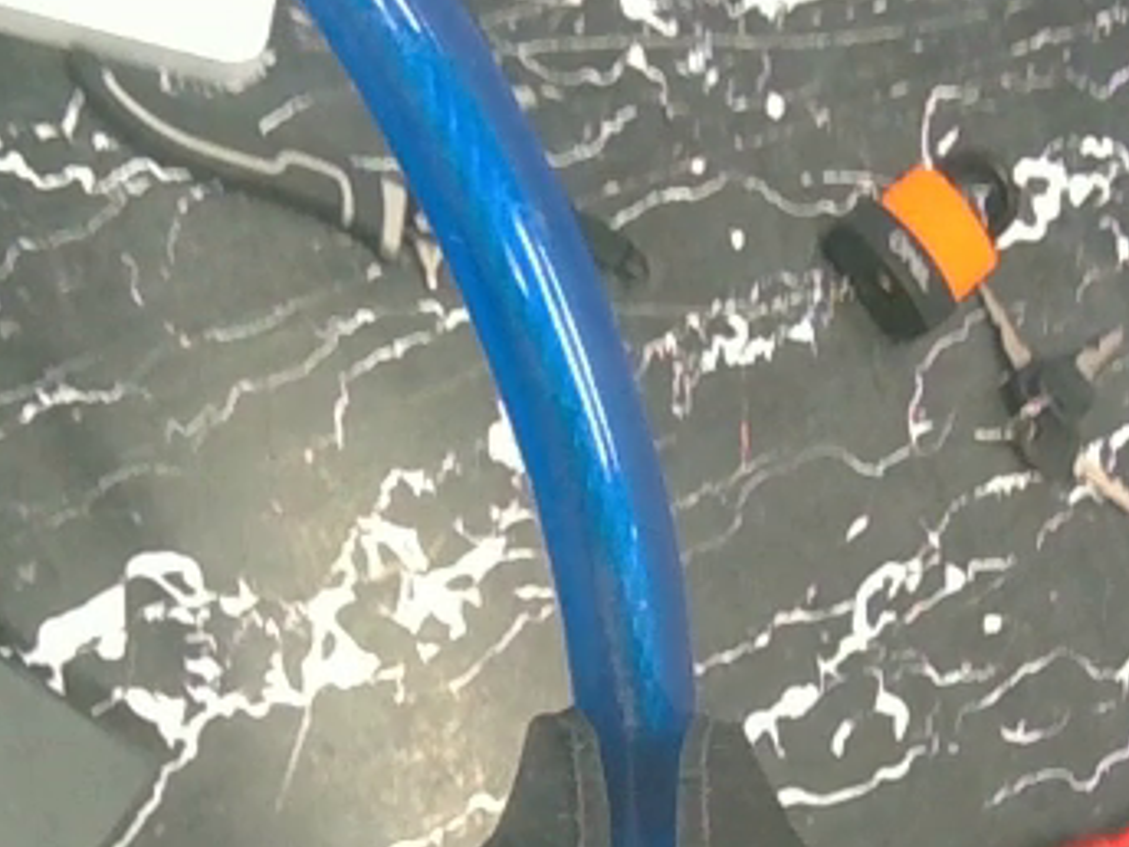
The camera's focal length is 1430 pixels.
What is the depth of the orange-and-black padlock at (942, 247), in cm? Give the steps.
Real size ≈ 4.3 cm
Edge pixels: (894, 184), (974, 288)
Size in pixels = sqrt((974 - 894)^2 + (288 - 184)^2) = 131 px
Distance = focal length * real size / size in pixels = 1430 * 4.3 / 131 = 46.9 cm
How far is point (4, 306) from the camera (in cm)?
39.6
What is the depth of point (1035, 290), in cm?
50.2
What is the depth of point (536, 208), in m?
0.121
